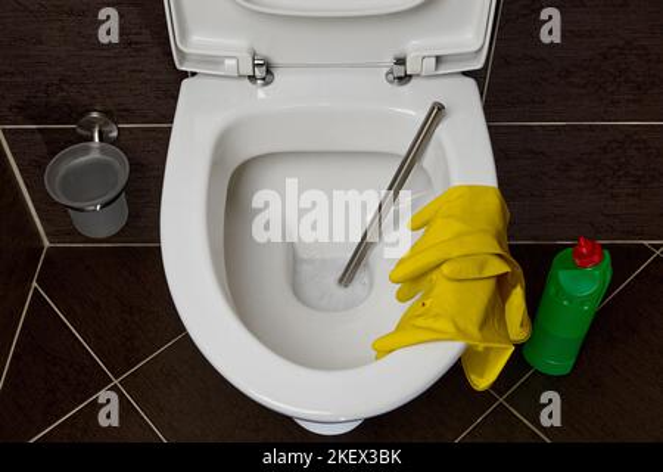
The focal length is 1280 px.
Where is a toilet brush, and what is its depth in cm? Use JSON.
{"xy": [392, 192], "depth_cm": 151.0}
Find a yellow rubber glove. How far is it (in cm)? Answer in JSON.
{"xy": [463, 283], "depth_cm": 135.5}
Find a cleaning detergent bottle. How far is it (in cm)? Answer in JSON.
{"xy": [567, 307], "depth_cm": 163.5}
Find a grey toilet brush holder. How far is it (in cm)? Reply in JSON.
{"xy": [92, 179], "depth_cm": 168.3}
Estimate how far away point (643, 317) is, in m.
1.814
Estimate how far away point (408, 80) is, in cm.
150.3
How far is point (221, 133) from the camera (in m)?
1.475
